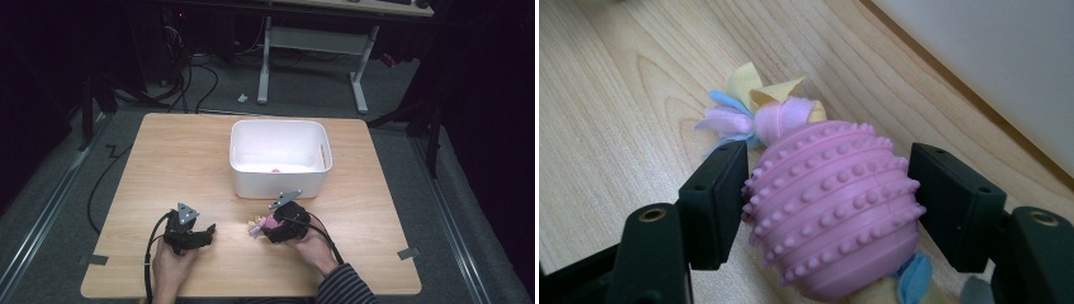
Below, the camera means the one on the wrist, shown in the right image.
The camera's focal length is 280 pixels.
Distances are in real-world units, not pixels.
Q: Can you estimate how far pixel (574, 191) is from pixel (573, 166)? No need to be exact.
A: 12 mm.
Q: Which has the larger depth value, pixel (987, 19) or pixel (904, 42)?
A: Pixel (904, 42).
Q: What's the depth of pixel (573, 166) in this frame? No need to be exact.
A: 127 mm.
